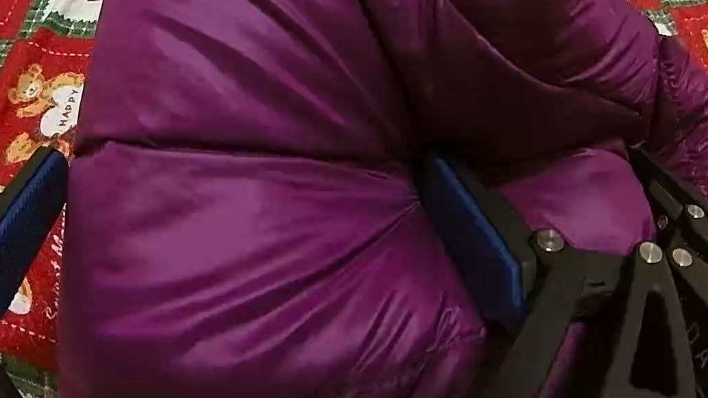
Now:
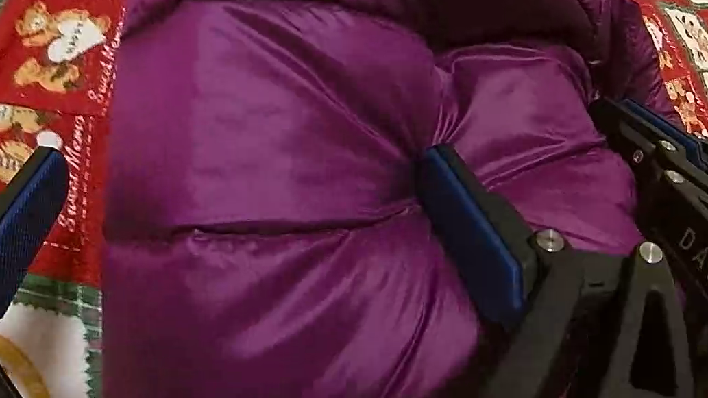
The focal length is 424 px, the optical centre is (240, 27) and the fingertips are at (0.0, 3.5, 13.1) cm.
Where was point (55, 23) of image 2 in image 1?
[50, 90]
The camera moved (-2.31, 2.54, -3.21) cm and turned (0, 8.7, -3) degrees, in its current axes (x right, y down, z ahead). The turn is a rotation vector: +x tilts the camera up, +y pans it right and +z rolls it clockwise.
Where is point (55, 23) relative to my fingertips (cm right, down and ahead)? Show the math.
Match in image 1: (50, 90)
Lens distortion: significant, but it mostly cancels in the depth
Without the rotation = (50, 90) rotated by (0, -8.7, 3) degrees = (-37, 83)
Disparity in x = -37 - 55 = -92 px
Pixels from centre = -37 - 240 = -277 px
Depth = (focal length * move right - pixels from centre * move ahead) / disparity = (424 * (-2.31) - (-277) * (-3.21)) / (-92) = (-979.44 - 889.17) / (-92) = -1868.61 / (-92) = 20.3 cm
Right of the camera ~ -9.5 cm
Down from the camera ~ -0.2 cm
Offset = (right, down, depth) - fingertips = (-9.5, -0.2, 20.3) - (0.0, 3.5, 13.1) = (-9.5, -3.7, 7.2) cm
If I closed now, would that point be between the fingertips? no
